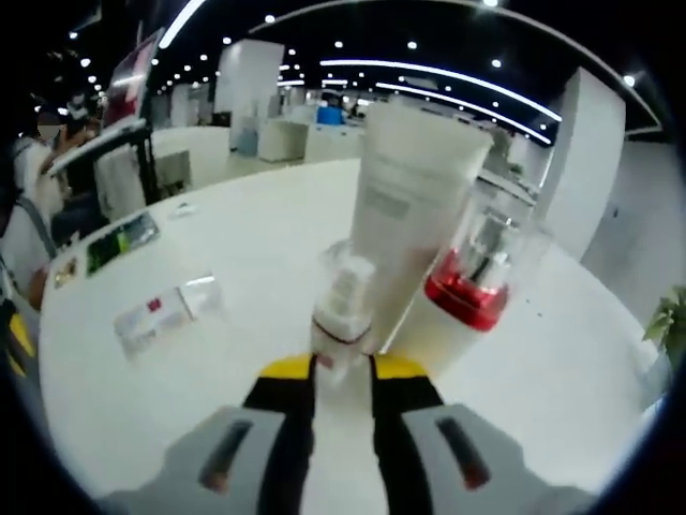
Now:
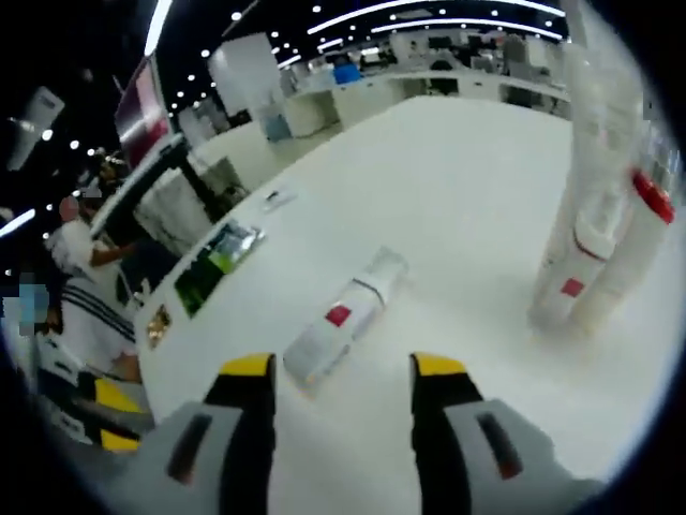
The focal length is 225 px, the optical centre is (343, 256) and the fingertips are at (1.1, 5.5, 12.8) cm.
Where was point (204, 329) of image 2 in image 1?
[90, 288]
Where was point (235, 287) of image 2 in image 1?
[121, 266]
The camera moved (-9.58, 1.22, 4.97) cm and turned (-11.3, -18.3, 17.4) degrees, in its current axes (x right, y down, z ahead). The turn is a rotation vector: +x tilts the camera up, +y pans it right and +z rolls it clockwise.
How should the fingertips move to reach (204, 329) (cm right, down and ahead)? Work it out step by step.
Match in image 1: (90, 288)
Lens distortion: too large to triangulate
Depth by eye ~ 21.0 cm
Right of the camera ~ -15.9 cm
Down from the camera ~ 8.4 cm
From the fingertips = (right, down, depth) - fingertips = (-15.9, 8.4, 21.0) - (1.1, 5.5, 12.8) = (-17.0, 2.9, 8.2) cm
Between the fingers? no
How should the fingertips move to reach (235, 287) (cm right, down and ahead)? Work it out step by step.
Match in image 1: (121, 266)
Lens distortion: too large to triangulate
Depth by eye ~ 24.2 cm
Right of the camera ~ -12.8 cm
Down from the camera ~ 3.7 cm
From the fingertips = (right, down, depth) - fingertips = (-12.8, 3.7, 24.2) - (1.1, 5.5, 12.8) = (-13.9, -1.8, 11.4) cm
Between the fingers? no
